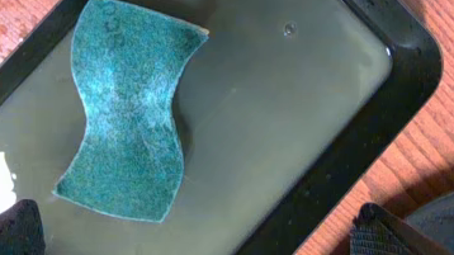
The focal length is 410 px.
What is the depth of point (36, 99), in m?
0.24
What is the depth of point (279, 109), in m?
0.27
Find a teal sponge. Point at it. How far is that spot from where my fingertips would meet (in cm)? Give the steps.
Where the fingertips would meet: at (193, 224), depth ≈ 9.5 cm
Teal sponge: at (128, 108), depth ≈ 22.5 cm
Ahead = object depth - fingertip depth = 22.5 - 9.5 = 13.0 cm
Right of the fingertips ≈ -3.6 cm
Down from the fingertips ≈ -1.7 cm
Straight-line distance = √(ahead² + right² + down²) = √(13.0² + (-3.6)² + (-1.7)²) = 13.6 cm
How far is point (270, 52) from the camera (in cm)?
26.5
